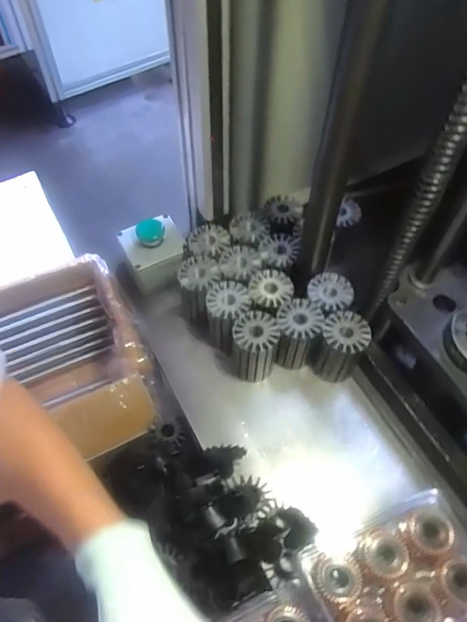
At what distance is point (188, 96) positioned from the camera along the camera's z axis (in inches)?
20.86

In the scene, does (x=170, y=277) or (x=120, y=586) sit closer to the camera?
(x=120, y=586)

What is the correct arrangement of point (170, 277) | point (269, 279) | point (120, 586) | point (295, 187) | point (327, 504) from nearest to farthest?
point (120, 586) → point (327, 504) → point (269, 279) → point (170, 277) → point (295, 187)

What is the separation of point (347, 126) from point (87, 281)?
0.42m

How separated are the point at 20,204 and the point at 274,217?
594 mm

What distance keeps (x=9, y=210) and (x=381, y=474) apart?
0.85 meters

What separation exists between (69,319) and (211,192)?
0.28 metres

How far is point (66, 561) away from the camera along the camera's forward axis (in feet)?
2.94

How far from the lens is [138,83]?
2.31 metres

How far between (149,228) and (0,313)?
0.25 metres

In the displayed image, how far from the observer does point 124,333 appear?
24.03 inches

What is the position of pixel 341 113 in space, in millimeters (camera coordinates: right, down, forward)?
(91, -167, 419)

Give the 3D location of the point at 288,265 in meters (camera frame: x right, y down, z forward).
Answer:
(0.066, -0.054, 0.593)

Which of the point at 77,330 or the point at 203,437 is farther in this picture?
the point at 77,330

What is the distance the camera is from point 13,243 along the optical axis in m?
1.00

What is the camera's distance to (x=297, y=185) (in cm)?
76.2

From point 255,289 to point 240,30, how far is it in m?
0.27

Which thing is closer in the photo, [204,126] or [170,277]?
[204,126]

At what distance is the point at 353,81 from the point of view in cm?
39.3

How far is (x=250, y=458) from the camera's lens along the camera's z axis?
53.6 cm

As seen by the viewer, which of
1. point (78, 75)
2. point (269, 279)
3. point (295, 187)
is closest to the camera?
point (269, 279)

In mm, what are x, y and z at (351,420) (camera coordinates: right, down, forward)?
(136, 131, 563)

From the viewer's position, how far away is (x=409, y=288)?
534mm
